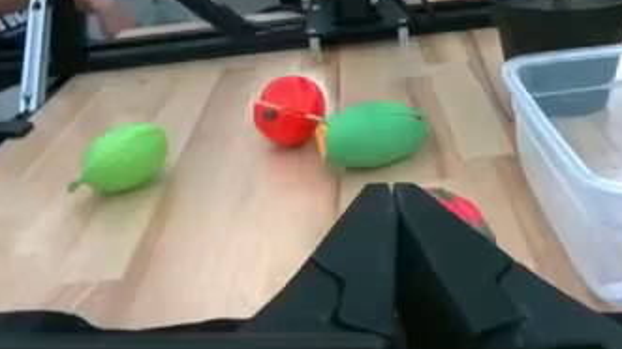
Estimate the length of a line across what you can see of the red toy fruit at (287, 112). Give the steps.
Physical span ~ 5.7 cm
Edge pixels: (272, 139), (307, 79)
Apparent span = sqrt((307 - 272)**2 + (139 - 79)**2) = 69 px
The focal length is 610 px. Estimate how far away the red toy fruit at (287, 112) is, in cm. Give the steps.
Distance from the camera = focal length * physical span / apparent span = 610 * 5.7 / 69 = 50.4 cm
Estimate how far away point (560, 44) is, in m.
0.47
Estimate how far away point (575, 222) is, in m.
0.31
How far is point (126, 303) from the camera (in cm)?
36.0
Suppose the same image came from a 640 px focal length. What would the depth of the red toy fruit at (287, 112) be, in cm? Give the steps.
Distance from the camera = focal length * physical span / apparent span = 640 * 5.7 / 69 = 52.9 cm
